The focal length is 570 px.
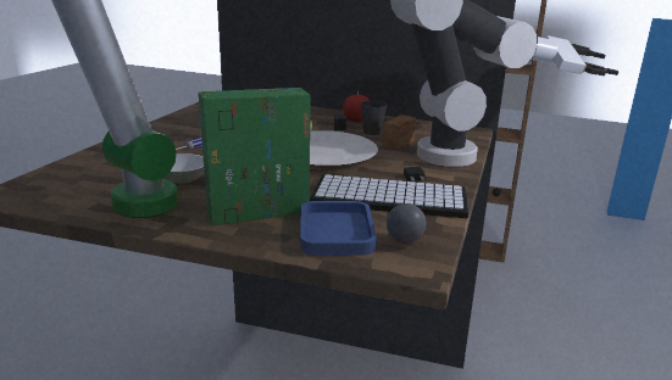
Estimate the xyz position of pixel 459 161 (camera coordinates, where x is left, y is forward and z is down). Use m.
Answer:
(-0.284, 1.295, -0.066)

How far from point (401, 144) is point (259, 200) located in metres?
0.515

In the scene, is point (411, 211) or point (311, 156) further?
point (311, 156)

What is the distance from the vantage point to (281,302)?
2159 millimetres

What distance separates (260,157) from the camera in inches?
38.83

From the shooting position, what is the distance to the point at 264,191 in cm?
101.2

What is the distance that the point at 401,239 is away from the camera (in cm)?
93.1

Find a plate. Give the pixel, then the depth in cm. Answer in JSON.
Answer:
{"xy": [339, 147], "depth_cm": 139.6}

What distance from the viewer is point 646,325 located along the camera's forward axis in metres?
2.249

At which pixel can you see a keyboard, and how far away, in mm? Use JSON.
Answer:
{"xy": [394, 195], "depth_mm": 1107}

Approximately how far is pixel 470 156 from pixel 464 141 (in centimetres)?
4.2

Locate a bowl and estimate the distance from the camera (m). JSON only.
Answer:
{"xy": [185, 165], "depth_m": 1.225}

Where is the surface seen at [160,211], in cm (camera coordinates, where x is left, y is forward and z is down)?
(30.5, 103.2, 3.8)

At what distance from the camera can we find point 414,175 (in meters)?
1.211

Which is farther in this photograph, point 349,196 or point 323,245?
point 349,196

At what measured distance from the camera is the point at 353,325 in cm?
209.3

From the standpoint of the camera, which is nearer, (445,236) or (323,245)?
(323,245)

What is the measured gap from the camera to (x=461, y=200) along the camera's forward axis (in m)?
1.088

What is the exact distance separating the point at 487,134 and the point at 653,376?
118.6cm

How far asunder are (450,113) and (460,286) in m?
0.826
